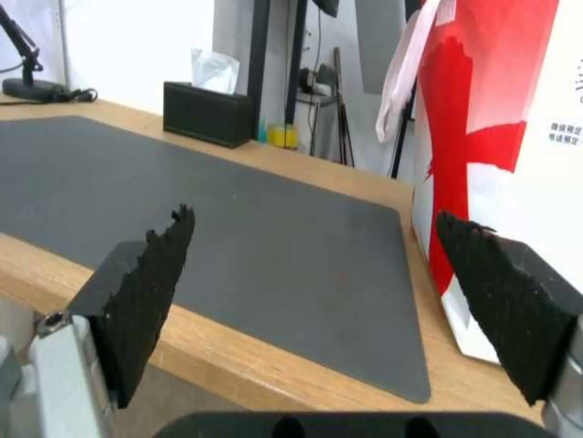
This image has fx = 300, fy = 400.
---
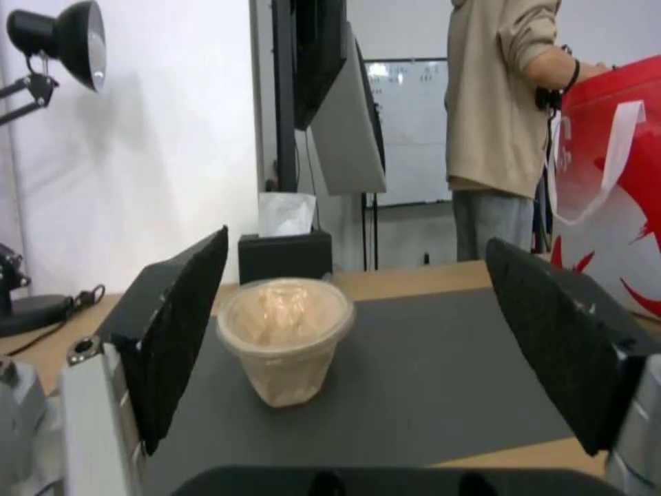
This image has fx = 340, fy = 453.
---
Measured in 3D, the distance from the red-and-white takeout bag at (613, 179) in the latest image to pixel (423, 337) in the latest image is 12.0 inches.
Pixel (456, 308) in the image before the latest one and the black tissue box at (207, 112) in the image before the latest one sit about 26.2 inches from each other.
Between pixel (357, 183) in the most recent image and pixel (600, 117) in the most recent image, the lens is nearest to pixel (600, 117) in the most recent image.
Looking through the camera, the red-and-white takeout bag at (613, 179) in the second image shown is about 18.1 inches away.
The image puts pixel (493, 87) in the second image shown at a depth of 46.9 inches.
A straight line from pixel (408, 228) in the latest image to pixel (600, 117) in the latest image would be 107.3 inches long.
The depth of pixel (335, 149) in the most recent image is 80.5 inches.
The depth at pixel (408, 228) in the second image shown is 125.6 inches.
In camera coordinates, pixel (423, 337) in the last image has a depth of 20.0 inches.
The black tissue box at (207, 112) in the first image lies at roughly 29.7 inches from the camera.
